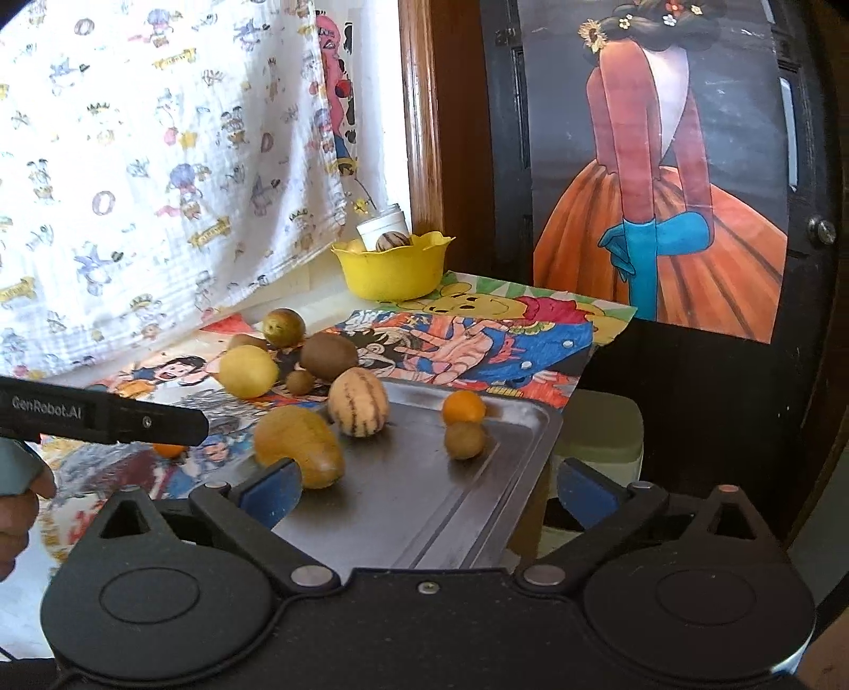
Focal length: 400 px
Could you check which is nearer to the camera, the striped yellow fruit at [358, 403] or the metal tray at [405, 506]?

the metal tray

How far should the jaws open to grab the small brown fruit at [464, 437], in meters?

around 0.03m

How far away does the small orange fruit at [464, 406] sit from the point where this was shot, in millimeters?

around 290mm

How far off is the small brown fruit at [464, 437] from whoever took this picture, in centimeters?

around 27cm

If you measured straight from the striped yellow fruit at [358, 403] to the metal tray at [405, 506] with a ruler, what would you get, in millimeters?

around 91mm

